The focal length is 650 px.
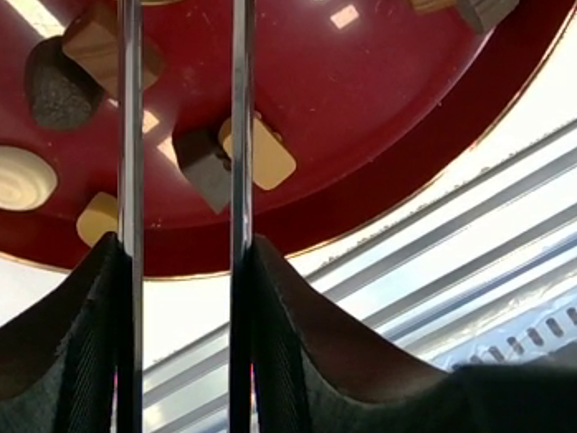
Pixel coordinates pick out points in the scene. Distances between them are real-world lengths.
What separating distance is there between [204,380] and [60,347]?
297 mm

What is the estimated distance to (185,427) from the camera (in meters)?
0.39

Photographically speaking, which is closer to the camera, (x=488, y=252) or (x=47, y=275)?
(x=47, y=275)

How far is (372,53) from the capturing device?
256 millimetres

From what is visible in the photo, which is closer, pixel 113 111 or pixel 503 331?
pixel 113 111

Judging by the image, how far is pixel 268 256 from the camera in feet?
0.42

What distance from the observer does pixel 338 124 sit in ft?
0.90

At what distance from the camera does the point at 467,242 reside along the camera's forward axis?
0.33 m

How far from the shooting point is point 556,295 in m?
0.36

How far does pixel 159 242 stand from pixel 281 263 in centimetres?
17.4

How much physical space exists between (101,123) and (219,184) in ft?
0.18

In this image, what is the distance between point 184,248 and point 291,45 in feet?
0.33

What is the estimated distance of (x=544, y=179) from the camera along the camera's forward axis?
0.31 meters

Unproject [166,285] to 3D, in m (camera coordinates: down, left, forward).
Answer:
(0.034, 0.061, 0.321)

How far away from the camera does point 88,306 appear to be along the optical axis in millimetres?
97

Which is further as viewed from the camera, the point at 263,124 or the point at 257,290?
the point at 263,124

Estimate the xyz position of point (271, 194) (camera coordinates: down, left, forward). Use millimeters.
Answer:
(-10, 8, 286)

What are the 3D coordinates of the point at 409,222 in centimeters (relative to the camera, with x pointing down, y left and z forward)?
(0.2, -5.6, 31.8)

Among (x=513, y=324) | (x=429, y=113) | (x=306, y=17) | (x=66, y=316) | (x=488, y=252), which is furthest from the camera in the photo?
(x=513, y=324)

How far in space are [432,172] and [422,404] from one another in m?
0.23

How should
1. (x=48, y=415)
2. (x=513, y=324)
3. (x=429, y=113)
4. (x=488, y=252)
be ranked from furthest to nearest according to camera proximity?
(x=513, y=324), (x=488, y=252), (x=429, y=113), (x=48, y=415)

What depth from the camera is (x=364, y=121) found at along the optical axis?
27.4 cm

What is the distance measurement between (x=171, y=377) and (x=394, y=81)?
0.670ft
